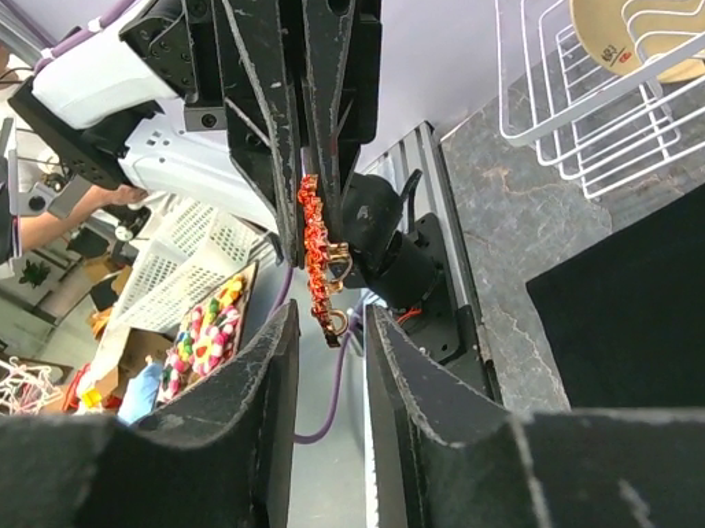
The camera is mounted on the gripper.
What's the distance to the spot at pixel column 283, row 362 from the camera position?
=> About 11.5 centimeters.
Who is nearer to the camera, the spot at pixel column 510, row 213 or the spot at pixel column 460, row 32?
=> I'd say the spot at pixel column 510, row 213.
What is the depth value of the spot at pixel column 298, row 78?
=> 16.8 centimeters from the camera.
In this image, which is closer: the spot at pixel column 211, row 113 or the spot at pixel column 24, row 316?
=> The spot at pixel column 211, row 113, I think.
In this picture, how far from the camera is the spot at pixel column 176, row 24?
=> Estimated at 28.4 centimeters.
